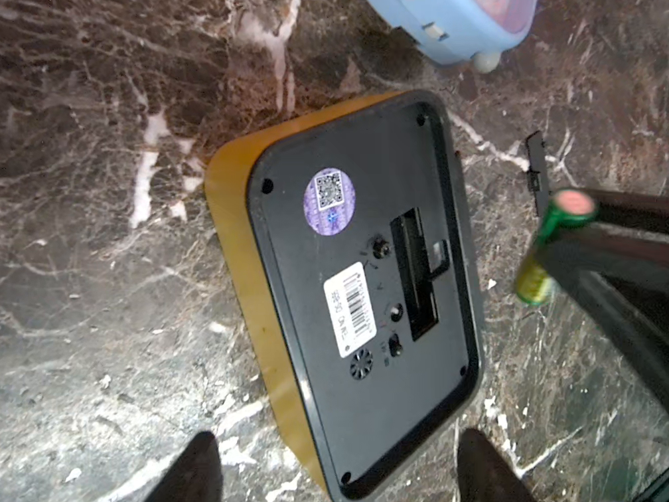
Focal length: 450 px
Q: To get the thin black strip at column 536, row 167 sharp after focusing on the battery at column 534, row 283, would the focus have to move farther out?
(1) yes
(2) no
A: 1
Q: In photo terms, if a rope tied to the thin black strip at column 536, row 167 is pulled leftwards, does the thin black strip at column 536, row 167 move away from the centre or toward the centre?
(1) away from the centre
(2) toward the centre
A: 2
